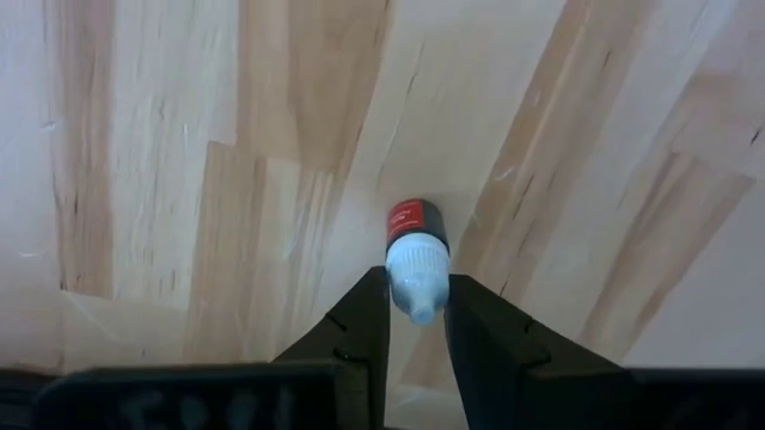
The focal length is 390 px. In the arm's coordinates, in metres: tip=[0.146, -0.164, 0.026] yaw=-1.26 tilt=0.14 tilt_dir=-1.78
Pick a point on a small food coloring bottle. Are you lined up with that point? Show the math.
Small food coloring bottle: at (415, 227)
Going straight down, the gripper lands at: (421, 286)
Offset right in the image ≈ 0.000 m
Offset up in the image ≈ 0.015 m
Image right, in the arm's axes = (cos(yaw), sin(yaw)) = (cos(-1.26), sin(-1.26)) = (0.306, -0.952)
Image up, in the arm's axes = (-sin(yaw), cos(yaw)) = (0.952, 0.306)
Move = offset right · image right + offset up · image up = 0.000 · (0.306, -0.952) + 0.015 · (0.952, 0.306) = (0.014, 0.005) m
Target = tip + move = (0.146, -0.164) + (0.014, 0.005) = (0.160, -0.159) m
Distance to move = √(0.014² + 0.005²) = 0.015 m
Lined up (within 0.02 m)? 0.015 < 0.02, so yes
